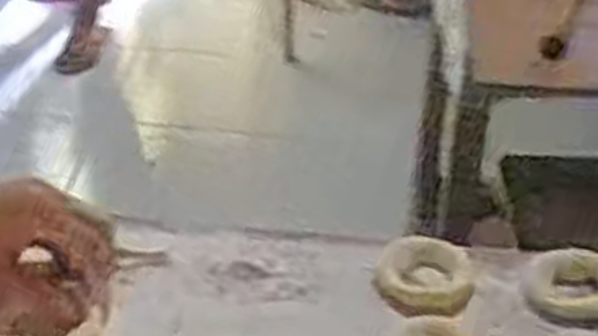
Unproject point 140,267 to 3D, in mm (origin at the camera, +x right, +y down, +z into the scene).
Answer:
(-110, 69, 795)

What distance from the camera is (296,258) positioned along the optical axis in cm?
82.4

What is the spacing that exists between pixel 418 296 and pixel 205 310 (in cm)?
14.5

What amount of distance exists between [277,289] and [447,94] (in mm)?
965

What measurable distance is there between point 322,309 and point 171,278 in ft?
0.35

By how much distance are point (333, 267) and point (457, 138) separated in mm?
1042

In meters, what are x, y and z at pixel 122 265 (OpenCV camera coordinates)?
(-0.122, 0.067, 0.788)

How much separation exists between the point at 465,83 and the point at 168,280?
0.96 meters

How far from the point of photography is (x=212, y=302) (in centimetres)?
78.6

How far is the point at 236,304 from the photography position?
0.79 m

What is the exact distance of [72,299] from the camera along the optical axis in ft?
2.49

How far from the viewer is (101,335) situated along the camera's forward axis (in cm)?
74.1

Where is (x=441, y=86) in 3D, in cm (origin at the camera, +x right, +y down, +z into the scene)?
(20.7, -11.9, 171.7)

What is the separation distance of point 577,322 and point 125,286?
0.30 m

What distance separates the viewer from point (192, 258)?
0.82 meters

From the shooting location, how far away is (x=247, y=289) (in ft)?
2.63

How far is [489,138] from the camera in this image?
1.85 meters

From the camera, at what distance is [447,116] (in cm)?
176.0
